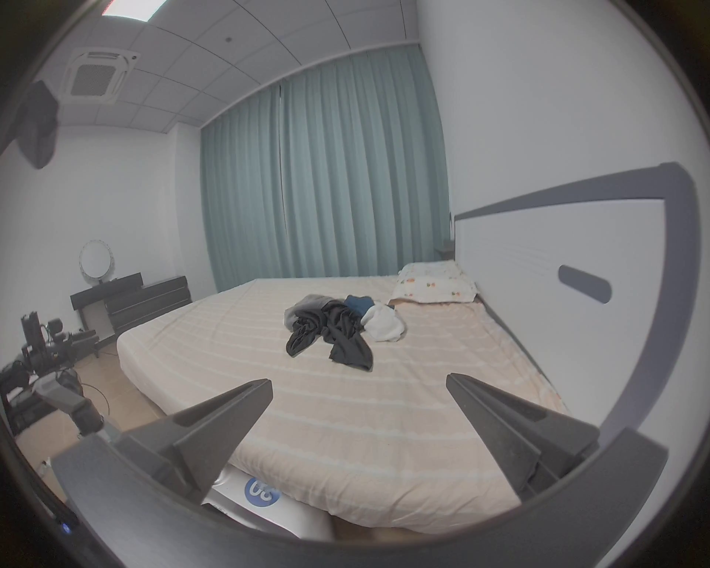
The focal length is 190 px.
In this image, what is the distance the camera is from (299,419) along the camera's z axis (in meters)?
0.352

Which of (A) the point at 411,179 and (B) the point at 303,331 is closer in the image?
(B) the point at 303,331

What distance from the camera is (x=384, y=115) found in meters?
1.454

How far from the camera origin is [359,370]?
1.653 feet

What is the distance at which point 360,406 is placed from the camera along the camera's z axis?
38.2 cm

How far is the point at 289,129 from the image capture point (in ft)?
5.633

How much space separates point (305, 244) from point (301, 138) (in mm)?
1173

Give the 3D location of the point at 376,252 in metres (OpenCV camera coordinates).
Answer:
(0.215, -0.307, 1.858)

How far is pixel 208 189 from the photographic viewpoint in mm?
2258

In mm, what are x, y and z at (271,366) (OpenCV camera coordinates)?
(-260, 258, 544)

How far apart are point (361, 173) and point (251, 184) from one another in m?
1.400

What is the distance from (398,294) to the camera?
936 mm

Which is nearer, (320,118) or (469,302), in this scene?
(469,302)

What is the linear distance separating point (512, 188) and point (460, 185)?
2.518ft

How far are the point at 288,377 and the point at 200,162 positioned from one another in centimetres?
355.8

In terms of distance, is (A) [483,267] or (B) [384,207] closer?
(A) [483,267]

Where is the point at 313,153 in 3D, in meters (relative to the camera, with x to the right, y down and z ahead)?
(-0.424, -1.358, 1.736)

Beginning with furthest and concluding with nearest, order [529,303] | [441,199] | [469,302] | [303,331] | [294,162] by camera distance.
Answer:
1. [294,162]
2. [441,199]
3. [469,302]
4. [303,331]
5. [529,303]

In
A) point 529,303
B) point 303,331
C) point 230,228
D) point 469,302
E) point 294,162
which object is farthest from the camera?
point 230,228

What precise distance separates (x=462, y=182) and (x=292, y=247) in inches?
69.37

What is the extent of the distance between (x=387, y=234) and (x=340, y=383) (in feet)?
5.108

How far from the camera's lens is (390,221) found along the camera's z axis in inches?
68.69

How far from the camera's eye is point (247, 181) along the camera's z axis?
203.1 cm
